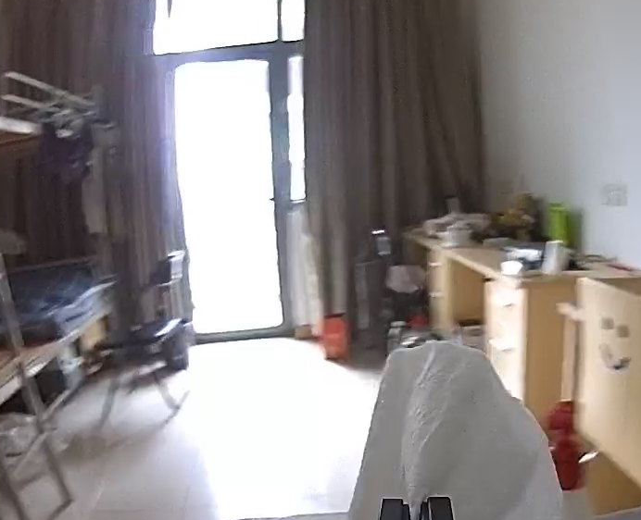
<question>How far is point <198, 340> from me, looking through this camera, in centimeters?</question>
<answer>392.8 centimeters</answer>
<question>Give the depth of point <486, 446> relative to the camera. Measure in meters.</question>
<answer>0.144 meters</answer>
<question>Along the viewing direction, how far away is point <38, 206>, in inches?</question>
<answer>141.5 inches</answer>
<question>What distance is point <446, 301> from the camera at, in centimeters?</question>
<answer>267.1 centimeters</answer>
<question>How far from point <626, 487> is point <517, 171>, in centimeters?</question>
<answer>223.6 centimeters</answer>
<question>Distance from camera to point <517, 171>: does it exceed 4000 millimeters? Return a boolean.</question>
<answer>false</answer>
